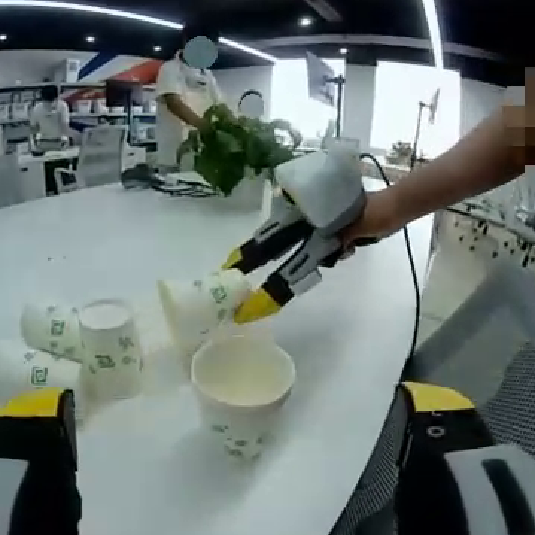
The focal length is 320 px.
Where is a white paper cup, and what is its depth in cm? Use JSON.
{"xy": [198, 304], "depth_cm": 31.1}
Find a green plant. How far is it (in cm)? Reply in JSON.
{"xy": [231, 146], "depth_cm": 83.7}
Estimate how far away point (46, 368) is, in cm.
22.9
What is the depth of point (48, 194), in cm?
254.0
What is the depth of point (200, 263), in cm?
60.0
